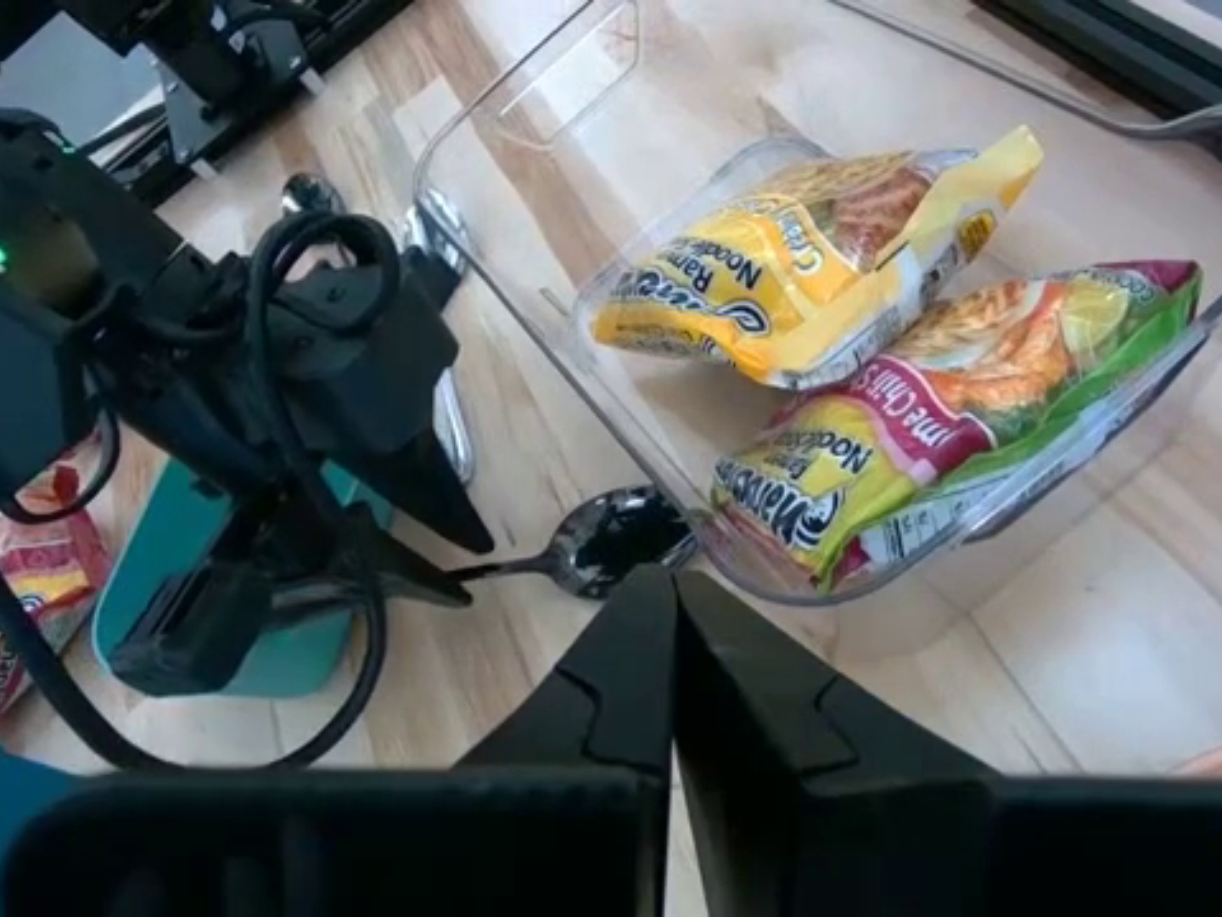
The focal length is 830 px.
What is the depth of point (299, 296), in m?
0.232
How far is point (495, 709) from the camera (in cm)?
33.1
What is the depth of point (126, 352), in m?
0.233
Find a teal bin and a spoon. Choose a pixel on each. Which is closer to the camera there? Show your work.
Teal bin: at (294, 658), depth ≈ 34.9 cm
Spoon: at (627, 531), depth ≈ 31.6 cm
Compare the depths: 31.6 < 34.9
Answer: spoon
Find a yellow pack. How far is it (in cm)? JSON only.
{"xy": [803, 276], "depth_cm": 25.3}
